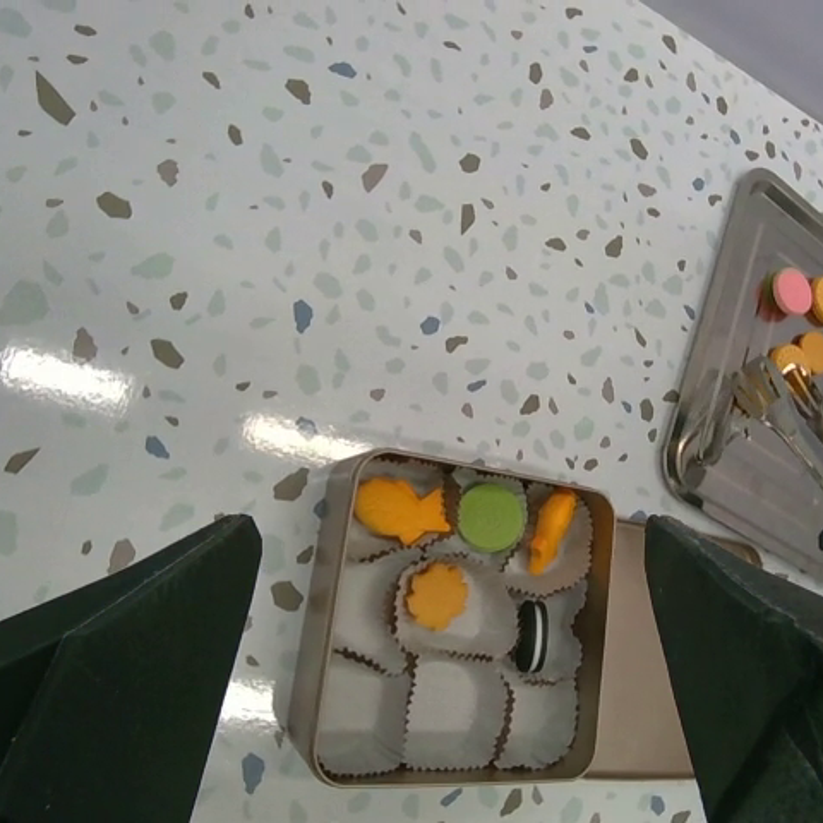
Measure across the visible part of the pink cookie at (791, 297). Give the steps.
Actual size ≈ 4.6 cm
Edge pixels: (791, 268), (791, 314)
Apparent size = 314 − 268 = 46 px
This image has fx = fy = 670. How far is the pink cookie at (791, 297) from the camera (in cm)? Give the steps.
Distance from the camera = focal length × actual size ÷ apparent size = 670 × 4.6 ÷ 46 = 67.0 cm
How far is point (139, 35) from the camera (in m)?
0.408
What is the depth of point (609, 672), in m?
0.496
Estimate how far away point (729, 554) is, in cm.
11.5
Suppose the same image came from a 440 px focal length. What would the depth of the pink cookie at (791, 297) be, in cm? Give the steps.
Distance from the camera = focal length × actual size ÷ apparent size = 440 × 4.6 ÷ 46 = 44.0 cm
